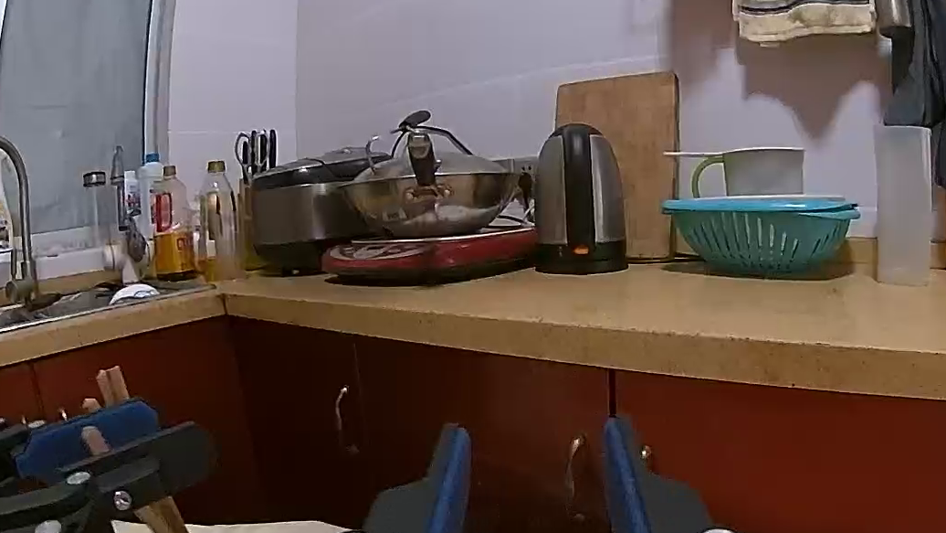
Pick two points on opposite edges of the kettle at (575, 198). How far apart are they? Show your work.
Real span: about 13.6 cm
Edges: (535, 199), (623, 198)
Span in the image = sqrt((623 - 535)^2 + (199 - 198)^2) = 88 px
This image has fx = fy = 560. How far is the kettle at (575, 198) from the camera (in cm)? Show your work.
Distance = focal length * real span / span in the image = 560 * 13.6 / 88 = 86.5 cm
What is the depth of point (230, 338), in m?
0.90
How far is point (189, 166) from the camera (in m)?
1.31
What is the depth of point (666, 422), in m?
0.50
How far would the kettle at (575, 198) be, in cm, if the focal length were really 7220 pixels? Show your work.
Distance = focal length * real span / span in the image = 7220 * 13.6 / 88 = 1115.8 cm
